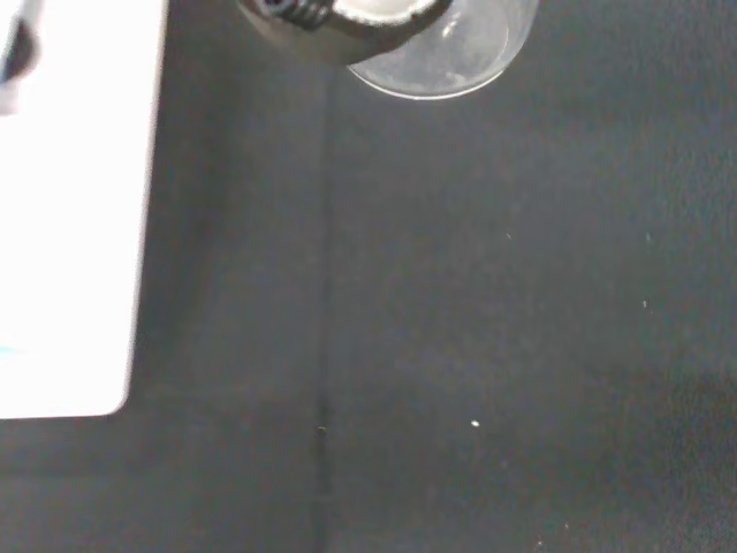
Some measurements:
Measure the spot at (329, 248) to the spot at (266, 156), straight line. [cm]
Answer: 4.3
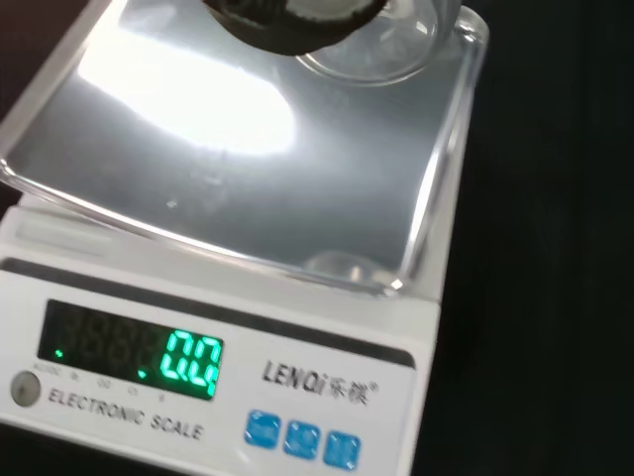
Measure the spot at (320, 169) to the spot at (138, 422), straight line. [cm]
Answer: 12.8
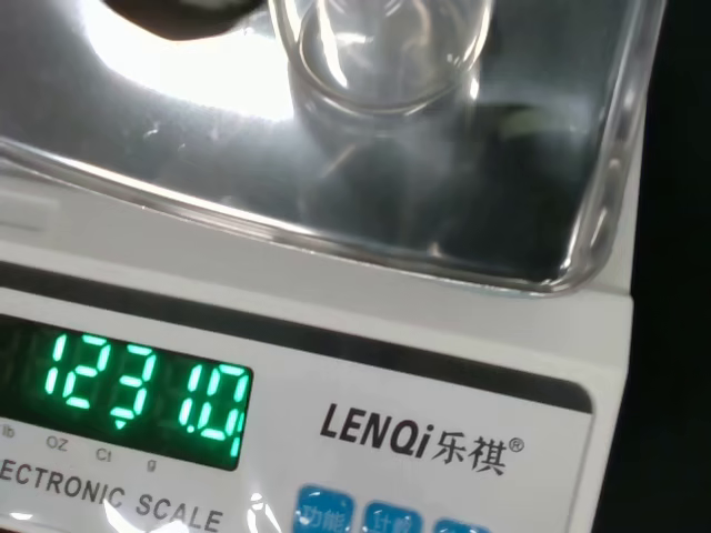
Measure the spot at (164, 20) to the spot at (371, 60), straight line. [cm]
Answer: 5.2
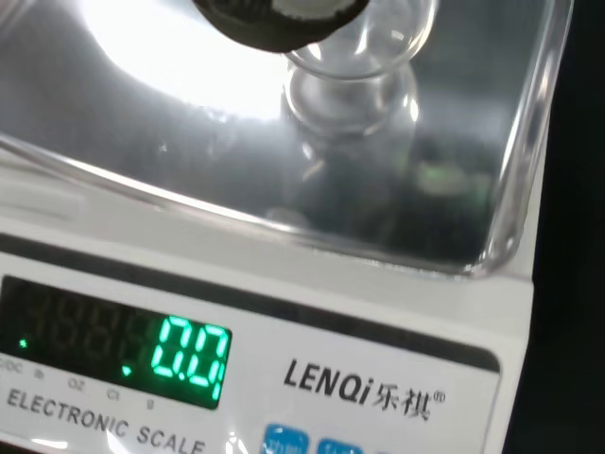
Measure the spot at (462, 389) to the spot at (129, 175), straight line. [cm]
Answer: 11.2
